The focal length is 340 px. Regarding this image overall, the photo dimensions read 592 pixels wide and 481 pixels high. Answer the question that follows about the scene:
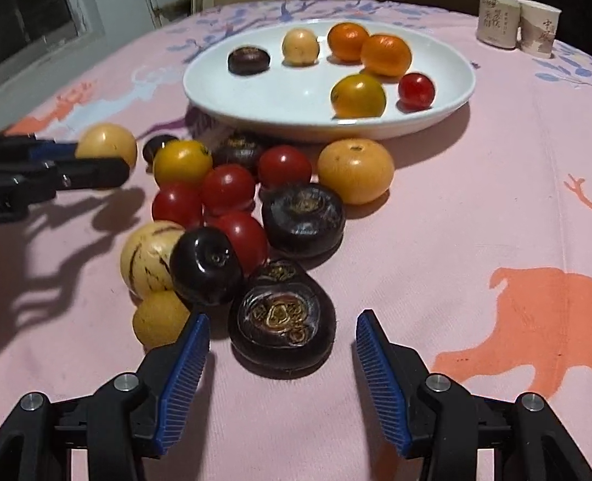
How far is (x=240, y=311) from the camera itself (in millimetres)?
128

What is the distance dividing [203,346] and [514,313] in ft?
0.446

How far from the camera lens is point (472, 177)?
0.637ft

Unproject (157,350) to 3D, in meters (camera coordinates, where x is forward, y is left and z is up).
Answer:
(0.092, 0.041, -0.034)

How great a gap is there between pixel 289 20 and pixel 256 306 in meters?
0.544

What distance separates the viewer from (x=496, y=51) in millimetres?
365

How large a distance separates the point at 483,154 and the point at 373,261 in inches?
5.07

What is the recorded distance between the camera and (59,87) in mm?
1037

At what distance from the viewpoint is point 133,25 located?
1200mm

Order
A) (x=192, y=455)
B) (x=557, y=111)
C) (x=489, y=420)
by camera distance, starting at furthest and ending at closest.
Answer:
(x=557, y=111) > (x=192, y=455) > (x=489, y=420)

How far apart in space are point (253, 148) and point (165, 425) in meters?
0.169

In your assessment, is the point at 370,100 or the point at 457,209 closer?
the point at 457,209

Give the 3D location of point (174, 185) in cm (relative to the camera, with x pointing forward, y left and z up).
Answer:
(17.6, 6.7, 3.0)

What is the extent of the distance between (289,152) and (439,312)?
0.115m

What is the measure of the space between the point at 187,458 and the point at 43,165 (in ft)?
0.472

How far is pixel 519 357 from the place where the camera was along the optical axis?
0.385 ft

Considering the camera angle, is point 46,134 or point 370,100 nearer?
point 370,100

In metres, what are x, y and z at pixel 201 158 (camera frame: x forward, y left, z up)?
(0.190, 0.056, 0.048)

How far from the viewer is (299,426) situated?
0.114 meters

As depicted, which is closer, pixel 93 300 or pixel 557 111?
pixel 93 300

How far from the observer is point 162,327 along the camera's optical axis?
0.413 ft

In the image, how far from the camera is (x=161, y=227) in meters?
0.149

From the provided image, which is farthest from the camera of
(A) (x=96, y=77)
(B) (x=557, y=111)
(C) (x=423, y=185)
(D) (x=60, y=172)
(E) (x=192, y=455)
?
(A) (x=96, y=77)
